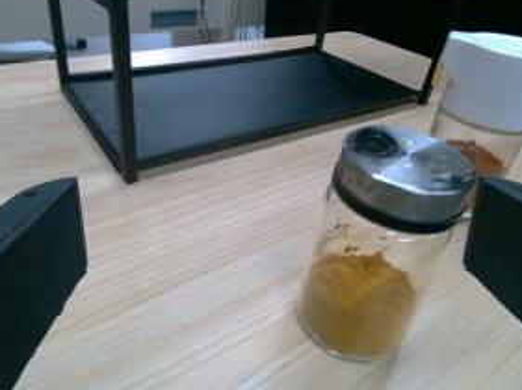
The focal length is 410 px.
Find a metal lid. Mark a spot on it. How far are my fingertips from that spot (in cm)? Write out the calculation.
Where the fingertips would meet: at (265, 194), depth ≈ 11.4 cm
Metal lid: at (404, 175), depth ≈ 17.6 cm
Forward = object depth - fingertip depth = 17.6 - 11.4 = 6.2 cm
Right of the fingertips ≈ 6.6 cm
Down from the fingertips ≈ -0.4 cm
Distance = √(forward² + right² + down²) = √(6.2² + 6.6² + (-0.4)²) = 9.1 cm
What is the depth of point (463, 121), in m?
0.312
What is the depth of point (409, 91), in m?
0.576
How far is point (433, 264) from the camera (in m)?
0.197
